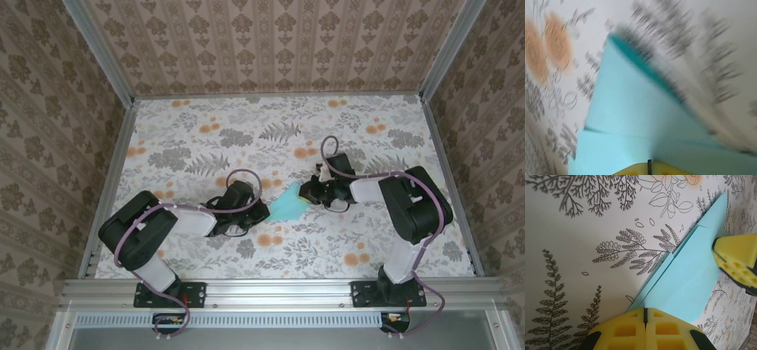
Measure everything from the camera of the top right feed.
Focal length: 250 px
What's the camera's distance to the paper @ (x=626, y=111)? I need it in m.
0.097
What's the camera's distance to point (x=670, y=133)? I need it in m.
0.081
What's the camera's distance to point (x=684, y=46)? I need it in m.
0.068
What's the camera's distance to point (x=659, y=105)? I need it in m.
0.081
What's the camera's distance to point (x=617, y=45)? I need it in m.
0.089
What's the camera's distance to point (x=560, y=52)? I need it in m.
0.131
